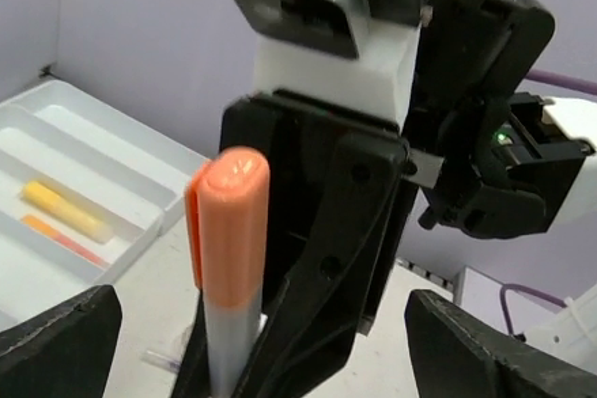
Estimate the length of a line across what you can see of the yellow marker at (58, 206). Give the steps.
Real size: about 11.8 cm
Edge pixels: (24, 186), (110, 238)
Apparent size = sqrt((110 - 24)^2 + (238 - 186)^2) = 100 px
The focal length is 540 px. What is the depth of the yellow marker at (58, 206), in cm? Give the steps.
Depth = focal length * real size / apparent size = 540 * 11.8 / 100 = 63.7 cm
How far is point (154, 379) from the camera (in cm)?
53.2
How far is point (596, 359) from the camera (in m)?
0.471
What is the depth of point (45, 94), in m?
0.757
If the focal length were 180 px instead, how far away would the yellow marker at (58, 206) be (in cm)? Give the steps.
Depth = focal length * real size / apparent size = 180 * 11.8 / 100 = 21.2 cm
